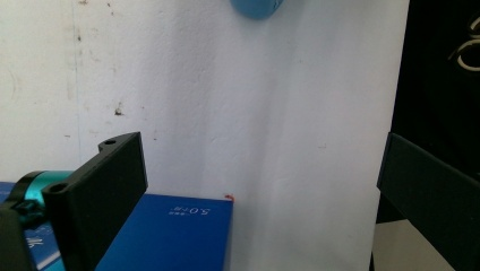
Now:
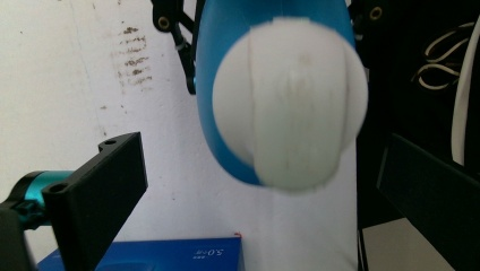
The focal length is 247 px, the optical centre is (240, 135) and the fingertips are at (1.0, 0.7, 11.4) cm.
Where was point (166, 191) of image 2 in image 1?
[148, 127]
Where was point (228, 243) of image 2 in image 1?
[216, 204]
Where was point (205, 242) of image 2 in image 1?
[188, 200]
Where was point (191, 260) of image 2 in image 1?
[167, 216]
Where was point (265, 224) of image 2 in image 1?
[264, 188]
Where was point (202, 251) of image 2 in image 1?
[181, 208]
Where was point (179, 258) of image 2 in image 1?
[152, 212]
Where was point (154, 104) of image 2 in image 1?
[152, 8]
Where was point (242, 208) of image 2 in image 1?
[241, 163]
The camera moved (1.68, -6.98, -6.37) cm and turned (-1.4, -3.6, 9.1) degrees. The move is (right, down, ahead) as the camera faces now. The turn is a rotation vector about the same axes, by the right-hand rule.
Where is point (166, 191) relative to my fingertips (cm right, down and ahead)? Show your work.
Same point in image 1: (148, 127)
Lens distortion: small
Corrected for the turn = (148, 127) rotated by (1.4, 3.6, -9.1) degrees = (165, 134)
Parallax in y = 134 - 191 = -57 px
Pixels from centre = 134 - 135 = -1 px
Depth = (focal length * move down - pixels from centre * move ahead) / parallax = (247 * (-6.98) - (-1) * (-6.37)) / (-57) = (-1724.06 - 6.37) / (-57) = -1730.43 / (-57) = 30.4 cm
Right of the camera = (x - centre x) * depth / focal length = (166 - 240) * 30.4 / 247 = -9.1 cm
Down from the camera = (y - centre y) * depth / focal length = (191 - 135) * 30.4 / 247 = 6.9 cm
Offset = (right, down, depth) - fingertips = (-9.1, 6.9, 30.4) - (1.0, 0.7, 11.4) = (-10.1, 6.2, 19.0) cm
Between the fingers? no
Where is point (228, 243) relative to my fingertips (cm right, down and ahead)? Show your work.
Same point in image 1: (216, 204)
Lens distortion: small
Corrected for the turn = (216, 204) rotated by (1.4, 3.6, -9.1) degrees = (242, 199)
Parallax in y = 199 - 243 = -44 px
Pixels from centre = 199 - 135 = 64 px
Depth = (focal length * move down - pixels from centre * move ahead) / parallax = (247 * (-6.98) - 64 * (-6.37)) / (-44) = (-1724.06 - (-407.68)) / (-44) = -1316.38 / (-44) = 29.9 cm
Right of the camera = (x - centre x) * depth / focal length = (228 - 240) * 29.9 / 247 = -1.5 cm
Down from the camera = (y - centre y) * depth / focal length = (243 - 135) * 29.9 / 247 = 13.1 cm
Offset = (right, down, depth) - fingertips = (-1.5, 13.1, 29.9) - (1.0, 0.7, 11.4) = (-2.5, 12.4, 18.5) cm
Between the fingers? no
